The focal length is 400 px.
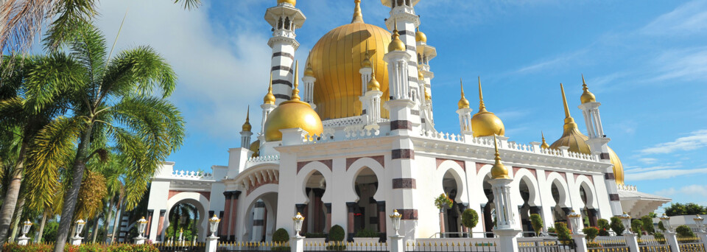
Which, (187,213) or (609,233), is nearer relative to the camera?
(609,233)

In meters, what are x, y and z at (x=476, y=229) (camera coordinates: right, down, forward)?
(5.73, 4.84, 18.64)

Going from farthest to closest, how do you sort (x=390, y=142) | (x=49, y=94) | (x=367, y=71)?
(x=367, y=71)
(x=390, y=142)
(x=49, y=94)

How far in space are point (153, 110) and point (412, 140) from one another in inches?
409

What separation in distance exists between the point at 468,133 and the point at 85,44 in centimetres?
1826

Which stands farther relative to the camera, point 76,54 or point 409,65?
point 409,65

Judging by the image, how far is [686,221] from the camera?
1404 inches

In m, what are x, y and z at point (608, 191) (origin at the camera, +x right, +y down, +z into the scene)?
(15.75, 4.02, 24.61)

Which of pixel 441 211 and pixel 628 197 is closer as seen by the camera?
pixel 441 211

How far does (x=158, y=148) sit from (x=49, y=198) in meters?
3.28

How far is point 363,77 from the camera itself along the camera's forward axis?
27.2m

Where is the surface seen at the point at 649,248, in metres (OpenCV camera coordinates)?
(10.63, 4.41, 14.34)

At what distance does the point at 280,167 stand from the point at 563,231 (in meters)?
12.1

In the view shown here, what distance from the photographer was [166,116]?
563 inches

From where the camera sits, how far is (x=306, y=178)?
1870 centimetres

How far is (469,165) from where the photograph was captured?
64.3ft

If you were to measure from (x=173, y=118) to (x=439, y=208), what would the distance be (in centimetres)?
1151

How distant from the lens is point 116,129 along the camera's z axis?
534 inches

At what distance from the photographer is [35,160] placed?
1106cm

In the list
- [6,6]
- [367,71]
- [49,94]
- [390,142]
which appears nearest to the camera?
[6,6]

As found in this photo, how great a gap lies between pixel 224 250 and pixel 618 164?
110 ft

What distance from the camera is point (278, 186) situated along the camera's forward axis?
19.7 m

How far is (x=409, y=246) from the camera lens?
15.4 m
